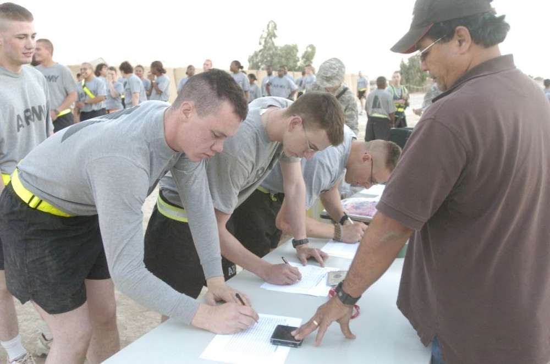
Measured from the camera, the white paper form on table at (307, 281) is two hundred four centimetres away.
Measured in 3D, the distance from the spot at pixel (270, 307) to the white paper form on table at (307, 281) is twenty-two centimetres.
The distance between the lens and the spot at pixel (270, 307) is one hundred eighty-six centimetres.
